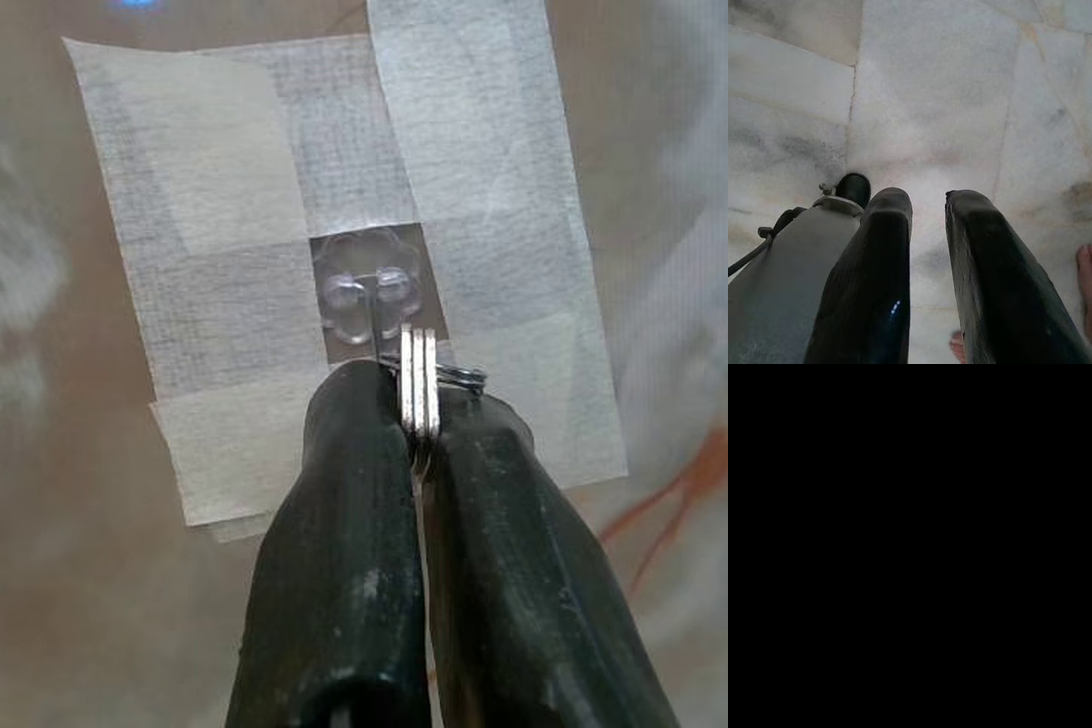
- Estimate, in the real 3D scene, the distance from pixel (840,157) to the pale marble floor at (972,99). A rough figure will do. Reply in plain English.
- ~29 centimetres
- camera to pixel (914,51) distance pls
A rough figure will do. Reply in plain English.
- Depth: 60 centimetres.
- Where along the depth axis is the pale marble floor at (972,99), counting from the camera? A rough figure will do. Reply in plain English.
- 62 centimetres.
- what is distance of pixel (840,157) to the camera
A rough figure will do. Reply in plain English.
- Pixel (840,157) sits about 61 centimetres away.
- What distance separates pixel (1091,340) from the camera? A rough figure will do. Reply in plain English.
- Looks like 67 centimetres.
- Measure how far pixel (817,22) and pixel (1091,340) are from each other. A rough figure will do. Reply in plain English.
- Somewhere around 87 centimetres.
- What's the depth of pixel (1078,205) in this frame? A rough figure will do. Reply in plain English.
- Estimated at 68 centimetres.
